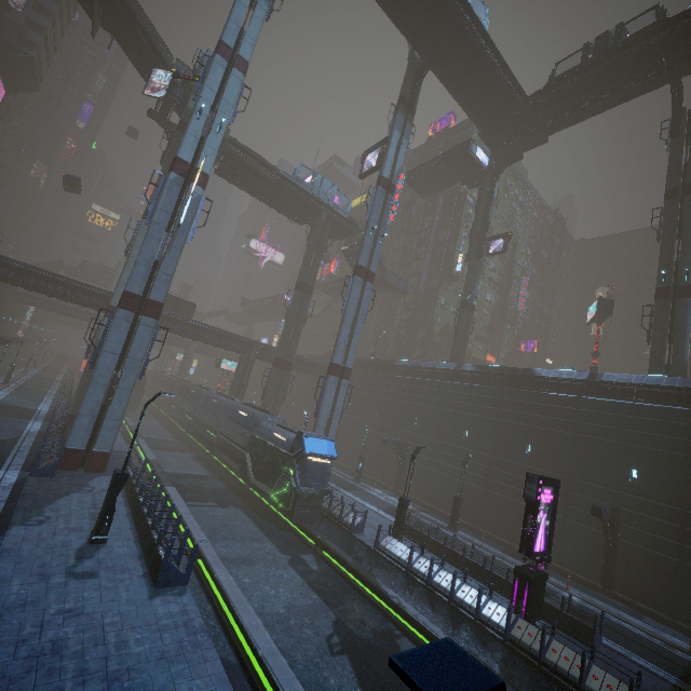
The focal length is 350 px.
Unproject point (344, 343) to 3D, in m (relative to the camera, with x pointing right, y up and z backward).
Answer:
(-0.05, 0.14, -29.61)

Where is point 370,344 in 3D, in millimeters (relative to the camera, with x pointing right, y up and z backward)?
(4537, 97, -61781)

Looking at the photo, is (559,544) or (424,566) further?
(559,544)

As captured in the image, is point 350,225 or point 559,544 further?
point 350,225

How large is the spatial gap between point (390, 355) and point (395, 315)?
736cm

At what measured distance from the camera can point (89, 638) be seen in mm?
8344

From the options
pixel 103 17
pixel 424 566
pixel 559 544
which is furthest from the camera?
pixel 103 17

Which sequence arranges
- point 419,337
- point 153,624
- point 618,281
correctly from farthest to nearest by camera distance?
point 618,281 → point 419,337 → point 153,624

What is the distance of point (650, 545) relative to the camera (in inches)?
820

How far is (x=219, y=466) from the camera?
31422 mm

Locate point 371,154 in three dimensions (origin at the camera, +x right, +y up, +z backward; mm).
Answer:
(2701, 19460, -35281)

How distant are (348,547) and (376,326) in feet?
150

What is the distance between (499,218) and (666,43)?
38.3 meters

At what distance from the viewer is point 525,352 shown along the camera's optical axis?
71.9 m

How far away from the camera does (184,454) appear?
108 feet

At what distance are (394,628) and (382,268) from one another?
137 feet

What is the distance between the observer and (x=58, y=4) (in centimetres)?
5353

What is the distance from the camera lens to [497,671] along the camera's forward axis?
39.9 feet

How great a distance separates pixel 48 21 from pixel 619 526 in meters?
91.6

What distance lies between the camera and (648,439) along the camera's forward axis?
2233cm

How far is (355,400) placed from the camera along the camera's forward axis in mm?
45656

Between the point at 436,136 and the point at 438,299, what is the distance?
36089 millimetres

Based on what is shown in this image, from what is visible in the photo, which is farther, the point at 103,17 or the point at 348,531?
the point at 103,17
